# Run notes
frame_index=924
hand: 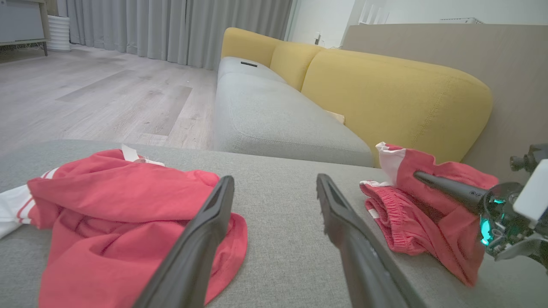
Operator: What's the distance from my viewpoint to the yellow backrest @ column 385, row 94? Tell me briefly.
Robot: About 83.8 centimetres from the camera.
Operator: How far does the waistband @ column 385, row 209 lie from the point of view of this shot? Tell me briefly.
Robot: The camera is 29.4 centimetres from the waistband @ column 385, row 209.
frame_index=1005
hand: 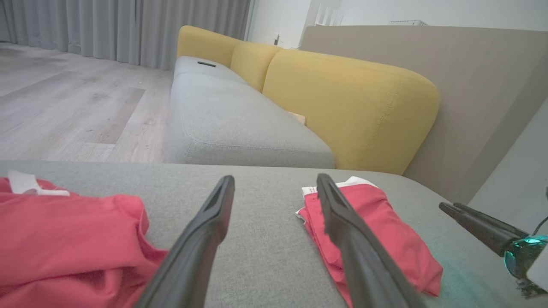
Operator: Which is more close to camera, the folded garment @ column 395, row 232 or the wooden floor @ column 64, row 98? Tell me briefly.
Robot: It's the folded garment.
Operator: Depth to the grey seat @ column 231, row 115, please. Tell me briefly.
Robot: The depth is 73.1 centimetres.
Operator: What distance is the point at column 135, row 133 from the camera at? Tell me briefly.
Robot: Depth: 119.5 centimetres.
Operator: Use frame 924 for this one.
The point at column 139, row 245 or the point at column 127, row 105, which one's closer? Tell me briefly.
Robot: Looks like the point at column 139, row 245.
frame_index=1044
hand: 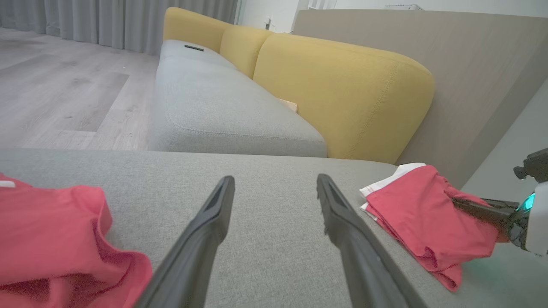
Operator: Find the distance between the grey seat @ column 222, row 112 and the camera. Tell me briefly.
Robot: 63.0 centimetres from the camera.
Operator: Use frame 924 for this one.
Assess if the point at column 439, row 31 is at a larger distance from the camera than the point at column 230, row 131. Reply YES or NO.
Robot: YES
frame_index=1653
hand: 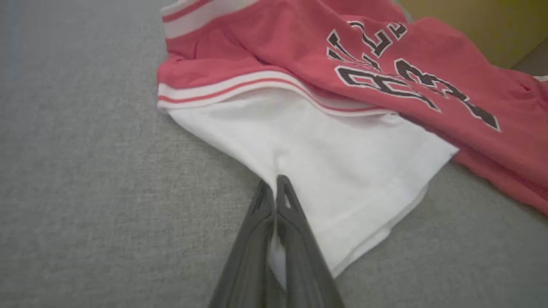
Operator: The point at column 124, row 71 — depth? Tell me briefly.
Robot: 13.2 centimetres, roughly.
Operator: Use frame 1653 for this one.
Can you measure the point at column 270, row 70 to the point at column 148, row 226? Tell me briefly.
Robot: I'd say 10.8 centimetres.
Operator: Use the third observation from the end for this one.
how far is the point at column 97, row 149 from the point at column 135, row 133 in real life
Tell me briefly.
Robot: They're about 26.2 centimetres apart.
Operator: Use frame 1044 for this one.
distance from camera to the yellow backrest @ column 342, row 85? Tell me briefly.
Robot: Roughly 78.9 centimetres.
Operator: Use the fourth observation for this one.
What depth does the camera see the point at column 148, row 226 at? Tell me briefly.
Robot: Approximately 8.7 centimetres.
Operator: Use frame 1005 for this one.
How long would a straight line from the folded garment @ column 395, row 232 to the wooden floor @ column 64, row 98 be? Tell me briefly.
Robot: Somewhere around 199.1 centimetres.
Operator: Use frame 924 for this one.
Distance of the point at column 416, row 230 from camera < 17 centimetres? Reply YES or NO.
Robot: NO
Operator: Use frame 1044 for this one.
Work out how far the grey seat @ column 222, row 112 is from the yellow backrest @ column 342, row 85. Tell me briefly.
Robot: Around 46.5 centimetres.
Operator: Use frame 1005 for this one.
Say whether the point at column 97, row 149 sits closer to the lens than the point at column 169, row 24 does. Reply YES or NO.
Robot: YES
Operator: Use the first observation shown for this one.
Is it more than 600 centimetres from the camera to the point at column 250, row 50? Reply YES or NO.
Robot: NO
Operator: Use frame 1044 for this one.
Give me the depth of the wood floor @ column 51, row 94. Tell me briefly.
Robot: It's about 117.0 centimetres away.
